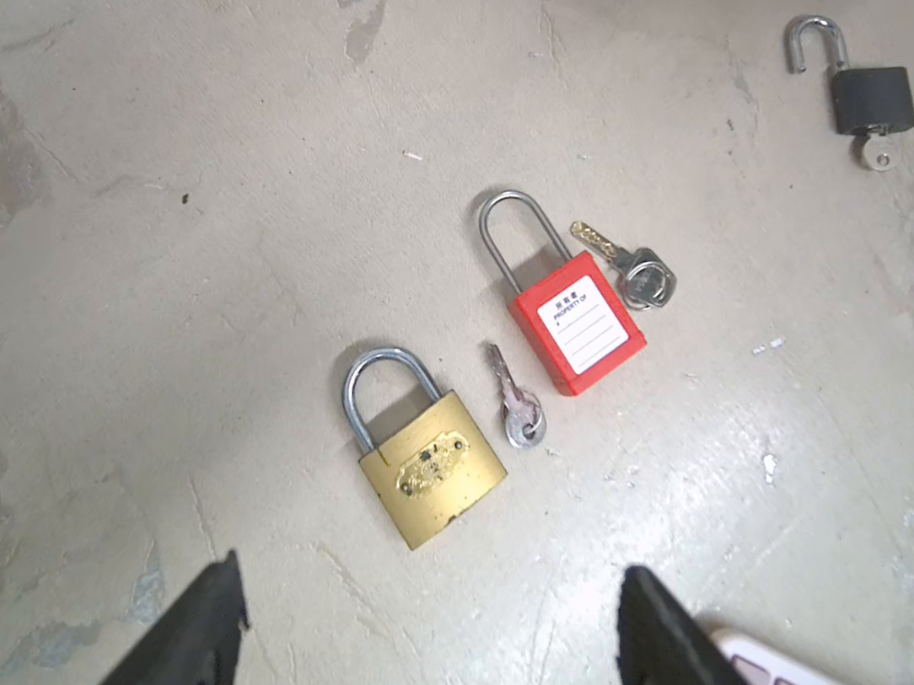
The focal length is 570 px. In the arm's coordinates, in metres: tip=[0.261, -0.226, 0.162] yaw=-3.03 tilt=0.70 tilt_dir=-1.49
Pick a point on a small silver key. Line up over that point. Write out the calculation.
Small silver key: pixel (521, 408)
Spot straight below the gripper: (414, 500)
Offset right in the image ≈ 0.046 m
Offset up in the image ≈ 0.034 m
Image right, in the arm's axes = (cos(yaw), sin(yaw)) = (cos(-3.03), sin(-3.03)) = (-0.994, -0.111)
Image up, in the arm's axes = (-sin(yaw), cos(yaw)) = (0.111, -0.994)
Move = offset right × image right + offset up × image up = 0.046 × (-0.994, -0.111) + 0.034 × (0.111, -0.994) = (-0.042, -0.039) m
Target = tip + move = (0.261, -0.226) + (-0.042, -0.039) = (0.219, -0.265) m
Length of the move = √((-0.042)² + (-0.039)²) = 0.057 m
Lined up before the move (within 0.02 m)? 0.057 ≥ 0.02, so no
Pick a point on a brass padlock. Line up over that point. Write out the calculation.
Brass padlock: pixel (431, 471)
Spot straight below the gripper: (414, 500)
Offset right in the image ≈ 0.006 m
Offset up in the image ≈ 0.010 m
Image right, in the arm's axes = (cos(yaw), sin(yaw)) = (cos(-3.03), sin(-3.03)) = (-0.994, -0.111)
Image up, in the arm's axes = (-sin(yaw), cos(yaw)) = (0.111, -0.994)
Move = offset right × image right + offset up × image up = 0.006 × (-0.994, -0.111) + 0.010 × (0.111, -0.994) = (-0.005, -0.011) m
Target = tip + move = (0.261, -0.226) + (-0.005, -0.011) = (0.256, -0.237) m
Length of the move = √((-0.005)² + (-0.011)²) = 0.012 m
Lined up before the move (within 0.02 m)? 0.012 < 0.02, so yes
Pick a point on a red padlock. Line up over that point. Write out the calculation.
Red padlock: pixel (583, 334)
Spot straight below the gripper: (414, 500)
Offset right in the image ≈ 0.069 m
Offset up in the image ≈ 0.062 m
Image right, in the arm's axes = (cos(yaw), sin(yaw)) = (cos(-3.03), sin(-3.03)) = (-0.994, -0.111)
Image up, in the arm's axes = (-sin(yaw), cos(yaw)) = (0.111, -0.994)
Move = offset right × image right + offset up × image up = 0.069 × (-0.994, -0.111) + 0.062 × (0.111, -0.994) = (-0.062, -0.069) m
Target = tip + move = (0.261, -0.226) + (-0.062, -0.069) = (0.199, -0.295) m
Length of the move = √((-0.062)² + (-0.069)²) = 0.093 m
Lined up before the move (within 0.02 m)? 0.093 ≥ 0.02, so no
